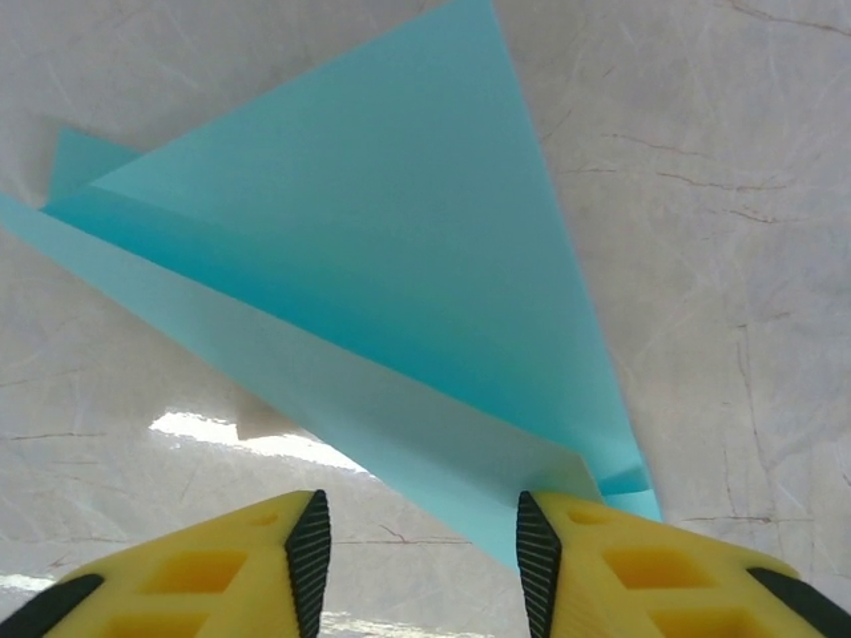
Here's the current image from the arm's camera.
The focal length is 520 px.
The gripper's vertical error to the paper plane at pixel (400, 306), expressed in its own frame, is 3 centimeters up.
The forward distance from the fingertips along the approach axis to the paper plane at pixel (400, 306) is 3 centimeters.
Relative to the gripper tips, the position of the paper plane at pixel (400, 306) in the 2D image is higher.
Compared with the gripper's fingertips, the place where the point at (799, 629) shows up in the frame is lower.
